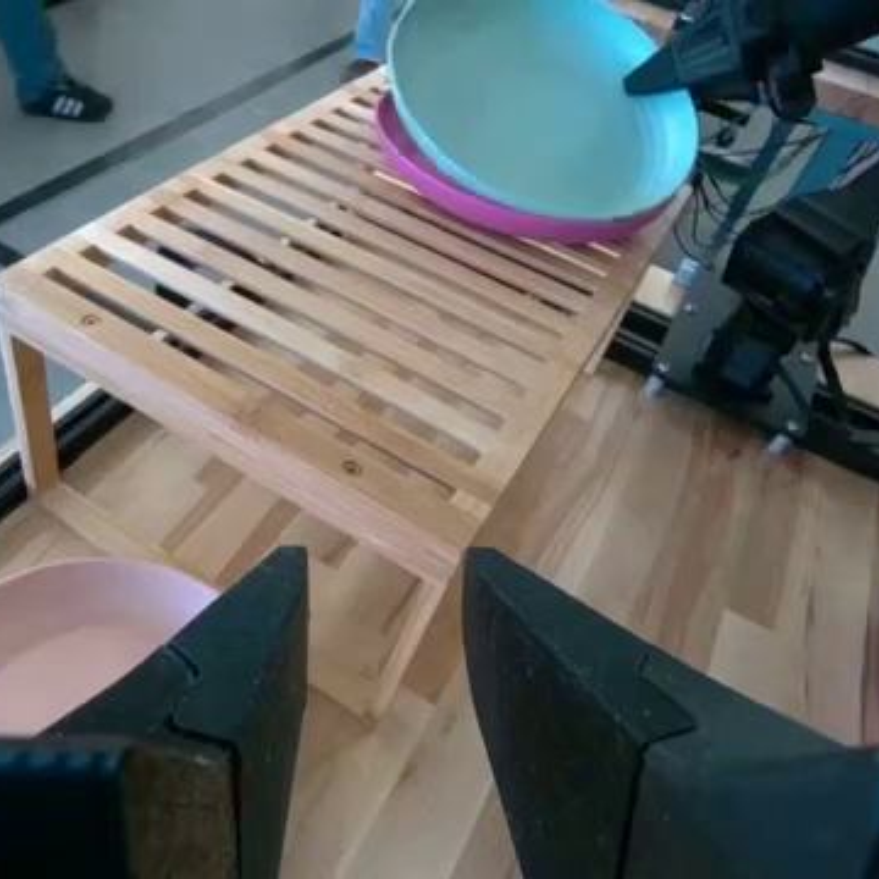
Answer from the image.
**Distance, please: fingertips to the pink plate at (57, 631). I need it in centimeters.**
36.8

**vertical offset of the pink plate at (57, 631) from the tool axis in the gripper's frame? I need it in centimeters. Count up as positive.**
-18.7

